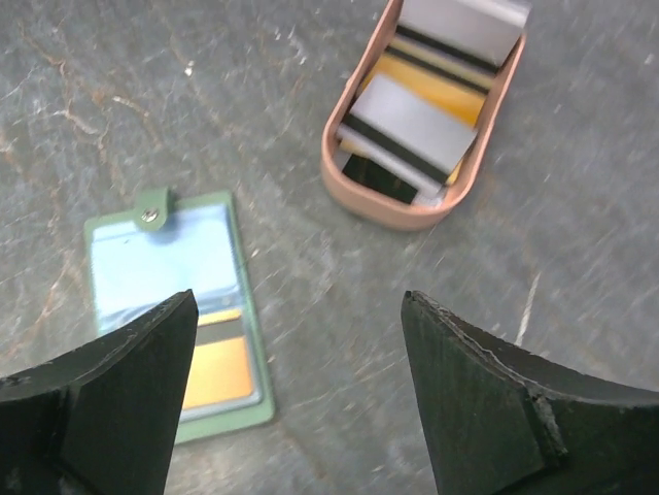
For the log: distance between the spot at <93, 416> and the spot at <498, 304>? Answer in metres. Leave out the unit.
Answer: 0.283
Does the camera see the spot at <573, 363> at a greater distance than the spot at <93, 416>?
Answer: Yes.
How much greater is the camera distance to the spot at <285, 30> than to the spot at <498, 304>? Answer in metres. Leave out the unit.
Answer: 0.059
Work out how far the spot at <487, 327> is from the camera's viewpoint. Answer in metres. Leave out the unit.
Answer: 0.304
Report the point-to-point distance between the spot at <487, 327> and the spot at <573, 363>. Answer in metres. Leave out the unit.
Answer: 0.059
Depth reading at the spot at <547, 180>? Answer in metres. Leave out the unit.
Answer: 0.341
